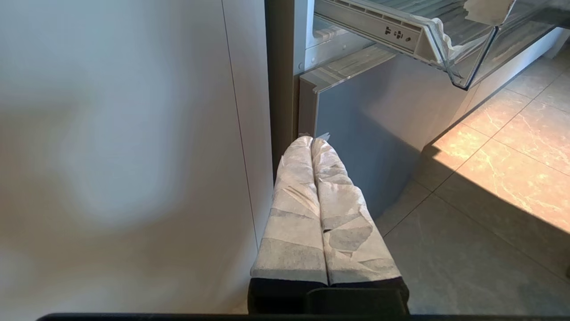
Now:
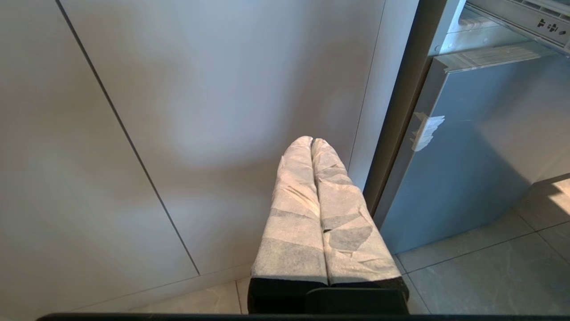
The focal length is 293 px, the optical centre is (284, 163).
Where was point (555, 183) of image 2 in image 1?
[433, 144]
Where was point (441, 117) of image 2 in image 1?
[326, 134]
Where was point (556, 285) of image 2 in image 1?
[458, 234]
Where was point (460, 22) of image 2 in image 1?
[315, 35]
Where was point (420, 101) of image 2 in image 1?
[300, 121]
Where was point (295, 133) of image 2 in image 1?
[172, 197]
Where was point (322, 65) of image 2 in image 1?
[174, 116]
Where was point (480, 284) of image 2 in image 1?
[404, 259]
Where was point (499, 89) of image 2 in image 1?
[370, 93]
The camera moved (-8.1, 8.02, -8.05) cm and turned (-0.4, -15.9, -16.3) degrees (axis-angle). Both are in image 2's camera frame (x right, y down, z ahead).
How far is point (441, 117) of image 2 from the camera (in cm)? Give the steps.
Same point in image 1: (326, 134)
Lens distortion: small
Corrected for the turn = (326, 134) rotated by (0.4, 15.9, 16.3) degrees = (421, 156)
Shift in y = 156 - 117 = 39 px
Pixels from centre = 156 - 163 = -7 px
Depth = (focal length * move down - pixels from centre * move ahead) / shift = (293 * 8.02 - (-7) * (-8.05)) / 39 = (2349.86 - 56.35) / 39 = 2293.51 / 39 = 58.8 cm
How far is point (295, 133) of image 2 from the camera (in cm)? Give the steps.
Same point in image 1: (172, 197)
Lens distortion: small
Corrected for the turn = (172, 197) rotated by (0.4, 15.9, 16.3) degrees = (253, 173)
Shift in x = 253 - 295 = -42 px
Pixels from centre = 253 - 284 = -31 px
Depth = (focal length * move right - pixels from centre * move ahead) / shift = (293 * (-8.1) - (-31) * (-8.05)) / (-42) = (-2373.3 - 249.55) / (-42) = -2622.85 / (-42) = 62.4 cm
